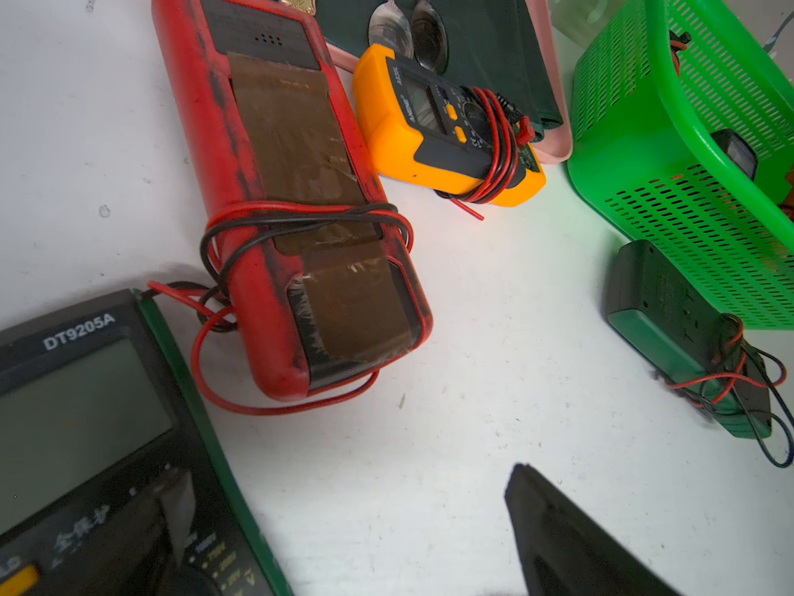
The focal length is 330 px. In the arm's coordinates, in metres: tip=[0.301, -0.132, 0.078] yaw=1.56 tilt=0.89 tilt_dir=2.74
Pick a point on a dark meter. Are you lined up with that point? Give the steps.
Dark meter: pixel (34, 431)
Going straight down, the gripper lands at: (289, 455)
Offset right in the picture ~ -0.086 m
Offset up in the picture ~ 0.012 m
Picture right, in the arm's axes = (cos(yaw), sin(yaw)) = (cos(1.56), sin(1.56)) = (0.011, 1.000)
Picture up, in the arm's axes = (-sin(yaw), cos(yaw)) = (-1.000, 0.011)
Move = offset right * picture right + offset up * picture up = -0.086 * (0.011, 1.000) + 0.012 * (-1.000, 0.011) = (-0.013, -0.086) m
New position = tip + move = (0.301, -0.132) + (-0.013, -0.086) = (0.288, -0.218) m
Distance to move = sqrt((-0.013)**2 + (-0.086)**2) = 0.087 m
Lined up (within 0.02 m)? 0.087 >= 0.02, so no
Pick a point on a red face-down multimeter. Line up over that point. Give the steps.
Red face-down multimeter: pixel (325, 294)
Going straight down, the gripper lands at: (289, 455)
Offset right in the picture ~ -0.001 m
Offset up in the picture ~ 0.059 m
Picture right, in the arm's axes = (cos(yaw), sin(yaw)) = (cos(1.56), sin(1.56)) = (0.011, 1.000)
Picture up, in the arm's axes = (-sin(yaw), cos(yaw)) = (-1.000, 0.011)
Move = offset right * picture right + offset up * picture up = -0.001 * (0.011, 1.000) + 0.059 * (-1.000, 0.011) = (-0.059, 0.000) m
New position = tip + move = (0.301, -0.132) + (-0.059, 0.000) = (0.242, -0.132) m
Distance to move = sqrt((-0.059)**2 + 0.000**2) = 0.059 m
Lined up already (within 0.02 m)? 0.059 >= 0.02, so no
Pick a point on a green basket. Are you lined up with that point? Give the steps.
Green basket: pixel (649, 168)
Going straight down, the gripper lands at: (289, 455)
Offset right in the picture ~ 0.255 m
Offset up in the picture ~ 0.185 m
Picture right, in the arm's axes = (cos(yaw), sin(yaw)) = (cos(1.56), sin(1.56)) = (0.011, 1.000)
Picture up, in the arm's axes = (-sin(yaw), cos(yaw)) = (-1.000, 0.011)
Move = offset right * picture right + offset up * picture up = 0.255 * (0.011, 1.000) + 0.185 * (-1.000, 0.011) = (-0.182, 0.257) m
New position = tip + move = (0.301, -0.132) + (-0.182, 0.257) = (0.119, 0.125) m
Distance to move = sqrt((-0.182)**2 + 0.257**2) = 0.315 m
Lined up (within 0.02 m)? 0.315 >= 0.02, so no
